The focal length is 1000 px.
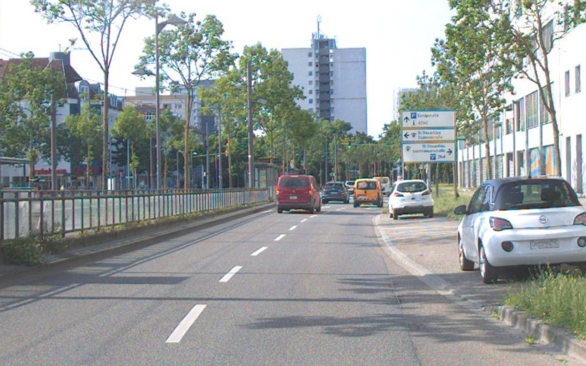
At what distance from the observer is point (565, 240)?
46.7ft

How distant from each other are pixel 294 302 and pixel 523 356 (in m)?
4.51

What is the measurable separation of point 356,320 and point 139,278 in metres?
5.80

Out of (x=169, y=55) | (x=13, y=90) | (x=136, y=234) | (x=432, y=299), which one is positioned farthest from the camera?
(x=13, y=90)

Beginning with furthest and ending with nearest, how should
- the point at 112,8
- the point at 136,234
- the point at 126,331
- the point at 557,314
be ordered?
the point at 112,8, the point at 136,234, the point at 126,331, the point at 557,314

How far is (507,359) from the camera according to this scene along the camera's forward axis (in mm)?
8363

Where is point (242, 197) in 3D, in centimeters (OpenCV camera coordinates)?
(-258, 73, 5169)

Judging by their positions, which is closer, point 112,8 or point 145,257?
point 145,257

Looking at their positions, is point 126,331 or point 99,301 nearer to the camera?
point 126,331

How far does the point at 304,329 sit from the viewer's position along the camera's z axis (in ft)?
34.1

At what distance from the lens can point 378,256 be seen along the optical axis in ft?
66.2

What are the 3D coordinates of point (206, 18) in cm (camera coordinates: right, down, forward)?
(-323, -590, 3776)

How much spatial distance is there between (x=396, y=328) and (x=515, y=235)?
175 inches

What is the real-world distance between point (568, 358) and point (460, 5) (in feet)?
58.4

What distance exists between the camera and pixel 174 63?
37.8m

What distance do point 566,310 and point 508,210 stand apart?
16.2 feet

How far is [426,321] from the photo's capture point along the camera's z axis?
35.7ft

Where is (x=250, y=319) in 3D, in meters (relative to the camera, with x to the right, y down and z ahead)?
(-0.47, 1.47, 11.28)

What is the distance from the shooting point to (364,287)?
14.3 meters

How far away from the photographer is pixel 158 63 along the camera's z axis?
31638 mm

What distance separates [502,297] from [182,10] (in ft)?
94.0

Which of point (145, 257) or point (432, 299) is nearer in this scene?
point (432, 299)

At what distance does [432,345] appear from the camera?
9340 mm
